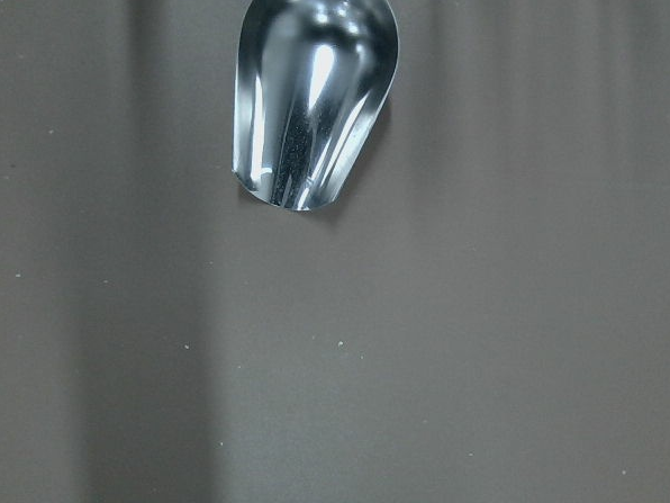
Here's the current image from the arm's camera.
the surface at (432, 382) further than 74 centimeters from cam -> no
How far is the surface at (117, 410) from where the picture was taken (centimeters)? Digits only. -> 33.8
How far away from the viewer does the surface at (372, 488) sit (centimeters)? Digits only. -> 35.0
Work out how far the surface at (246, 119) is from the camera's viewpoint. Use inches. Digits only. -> 12.4
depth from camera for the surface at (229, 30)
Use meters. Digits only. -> 0.339
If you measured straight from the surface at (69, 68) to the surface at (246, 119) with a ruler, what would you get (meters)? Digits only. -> 0.123
